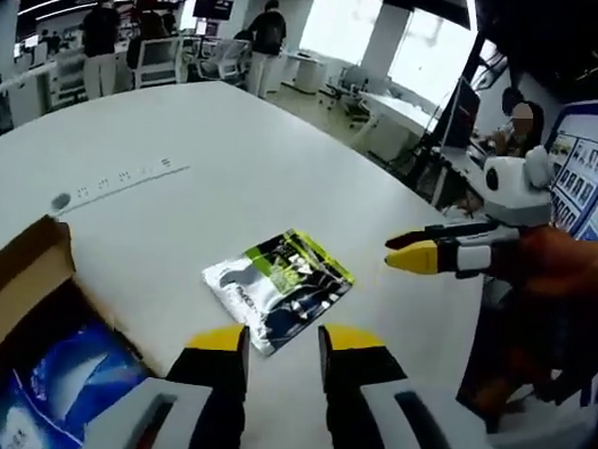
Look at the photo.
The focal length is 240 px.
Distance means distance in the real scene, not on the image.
Input: For the log: distance between the spot at (349, 184) and the spot at (107, 172)?
Output: 48.6 cm
Input: Taking depth into account, what's the distance between the spot at (378, 75) and the spot at (119, 300)?
Output: 467.7 cm
Input: How far back from the lens is the spot at (378, 75)?
Output: 358.4 cm
Input: i need the depth for the spot at (349, 184)
Output: 50.9 cm
Input: Estimate the real-world distance between the spot at (98, 329) and the spot at (148, 59).
Output: 255.8 cm
Input: Given 30 cm, is the spot at (119, 300) nearer the camera than that?
Output: Yes
